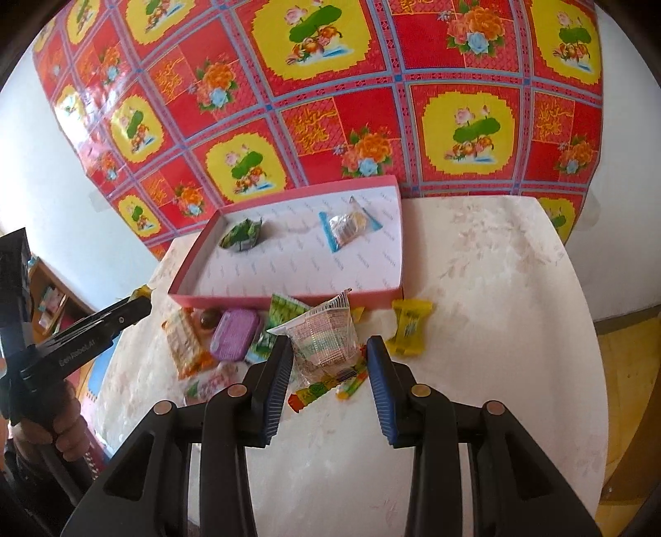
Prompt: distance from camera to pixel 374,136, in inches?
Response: ~10.0 in

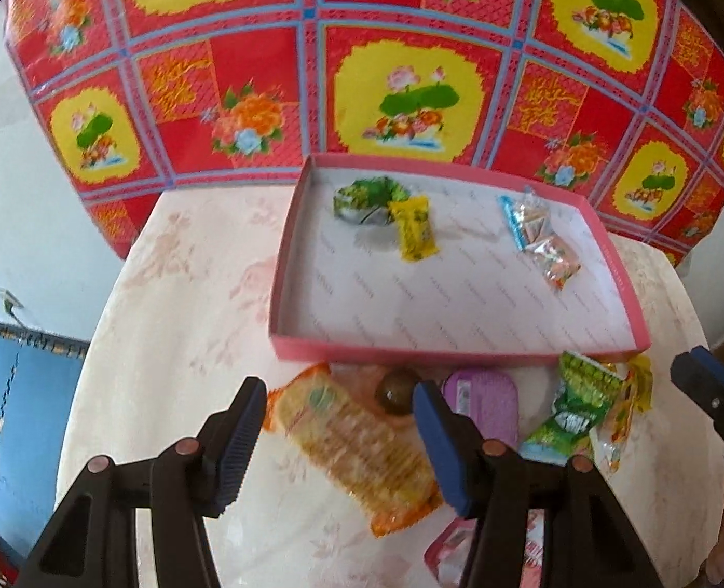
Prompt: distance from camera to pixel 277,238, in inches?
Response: ~9.1 in

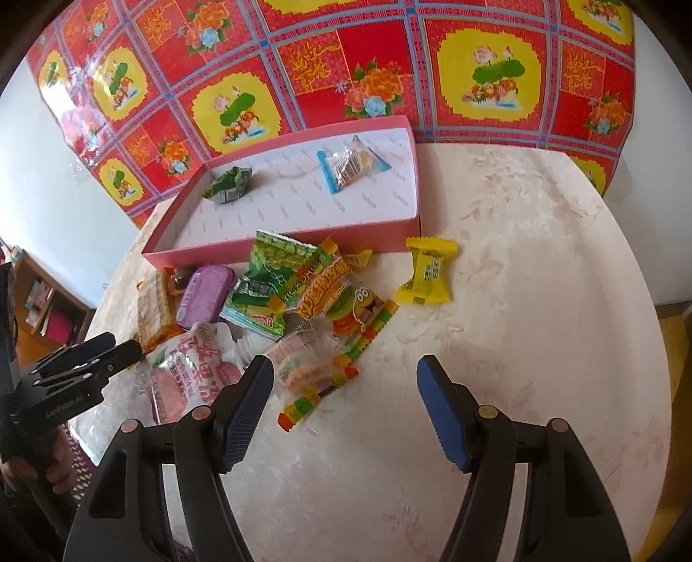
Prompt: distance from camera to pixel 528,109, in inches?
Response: ~7.4 in

